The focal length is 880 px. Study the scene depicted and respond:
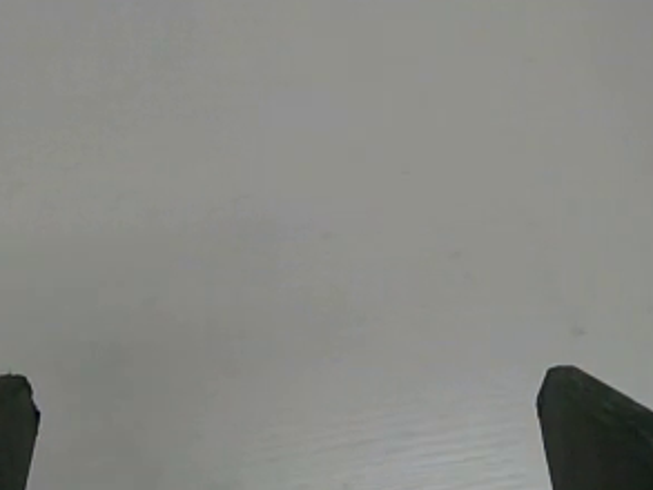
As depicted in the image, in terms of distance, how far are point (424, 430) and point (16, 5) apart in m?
0.31

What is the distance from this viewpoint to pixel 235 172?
43.3 cm

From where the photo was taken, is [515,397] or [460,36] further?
[460,36]

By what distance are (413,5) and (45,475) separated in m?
0.31

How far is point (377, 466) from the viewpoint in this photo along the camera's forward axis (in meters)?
0.37

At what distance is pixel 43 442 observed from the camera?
14.30 inches

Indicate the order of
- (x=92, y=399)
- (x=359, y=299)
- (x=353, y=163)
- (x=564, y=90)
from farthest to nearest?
1. (x=564, y=90)
2. (x=353, y=163)
3. (x=359, y=299)
4. (x=92, y=399)

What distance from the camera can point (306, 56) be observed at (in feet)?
1.54

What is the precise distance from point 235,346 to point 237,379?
16mm

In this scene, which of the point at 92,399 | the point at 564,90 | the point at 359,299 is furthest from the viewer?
the point at 564,90

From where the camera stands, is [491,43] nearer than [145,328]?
No

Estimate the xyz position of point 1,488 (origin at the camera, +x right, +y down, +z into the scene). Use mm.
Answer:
(-49, 37, 132)

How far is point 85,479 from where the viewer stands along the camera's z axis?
14.04 inches

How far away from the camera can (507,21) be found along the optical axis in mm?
491

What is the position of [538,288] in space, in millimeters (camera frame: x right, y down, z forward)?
(98, 20, 410)

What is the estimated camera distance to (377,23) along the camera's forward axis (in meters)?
0.48

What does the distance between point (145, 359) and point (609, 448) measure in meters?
0.29

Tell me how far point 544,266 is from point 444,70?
0.404 ft

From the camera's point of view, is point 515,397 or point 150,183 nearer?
point 515,397

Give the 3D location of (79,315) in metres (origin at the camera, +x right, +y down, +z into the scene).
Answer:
(-0.111, 0.032, 0.392)

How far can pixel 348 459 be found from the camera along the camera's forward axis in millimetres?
366

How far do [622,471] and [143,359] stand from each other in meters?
0.30

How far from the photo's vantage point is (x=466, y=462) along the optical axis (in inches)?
14.51
